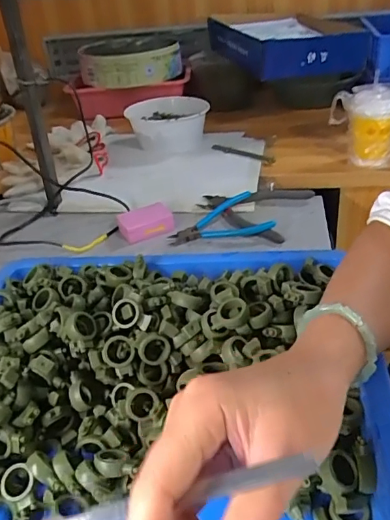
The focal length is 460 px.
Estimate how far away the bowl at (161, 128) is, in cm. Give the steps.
Opposite edges: (123, 112), (210, 108)
True size across the view ~ 17.9 cm
Apparent size = sqrt((210 - 123)**2 + (112 - 108)**2) = 87 px
Depth = focal length * true size / apparent size = 460 * 17.9 / 87 = 94.6 cm
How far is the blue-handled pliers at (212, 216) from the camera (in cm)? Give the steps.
Opposite edges: (172, 244), (275, 223)
True size across the view ~ 15.7 cm
Apparent size = sqrt((275 - 172)**2 + (244 - 223)**2) = 105 px
Depth = focal length * true size / apparent size = 460 * 15.7 / 105 = 68.8 cm
